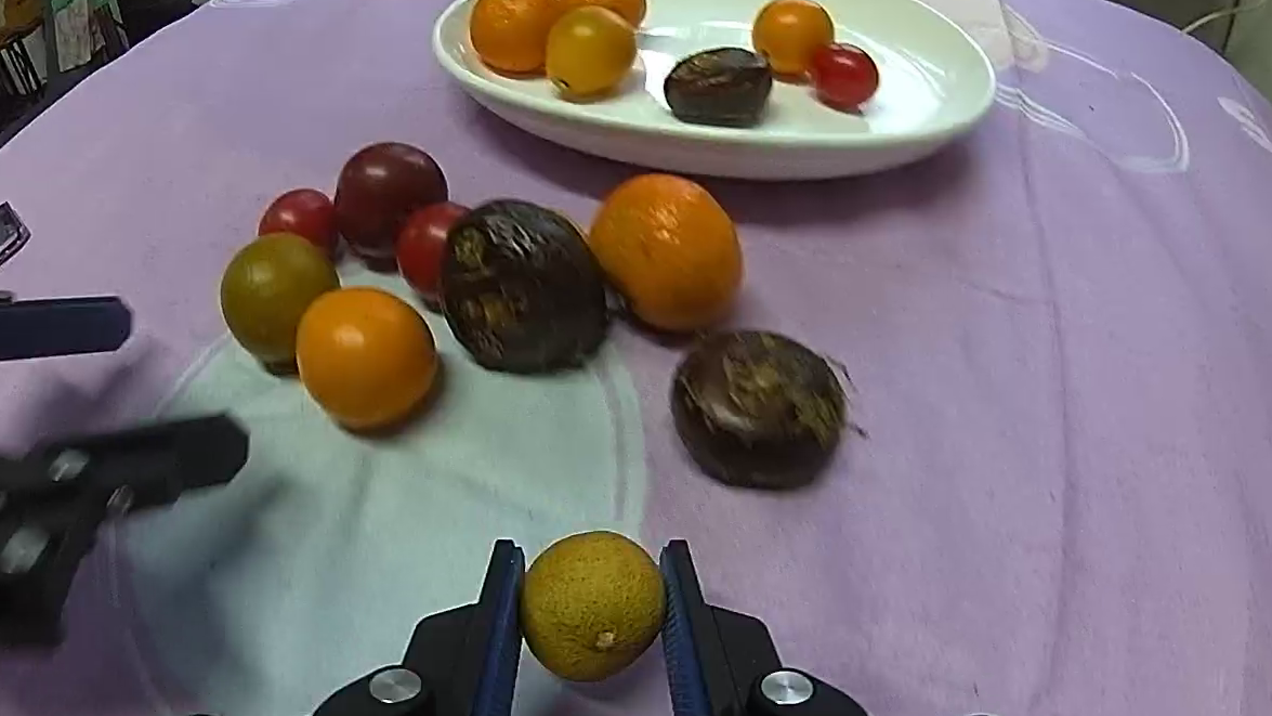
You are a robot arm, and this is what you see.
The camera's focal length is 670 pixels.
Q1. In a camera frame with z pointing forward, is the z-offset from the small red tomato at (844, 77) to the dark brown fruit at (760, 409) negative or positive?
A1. Negative.

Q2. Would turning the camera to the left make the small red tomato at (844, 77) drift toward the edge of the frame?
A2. Yes.

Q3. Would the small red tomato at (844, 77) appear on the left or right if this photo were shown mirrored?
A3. Left.

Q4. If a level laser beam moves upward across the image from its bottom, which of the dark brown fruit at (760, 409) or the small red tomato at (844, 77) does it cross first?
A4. The dark brown fruit.

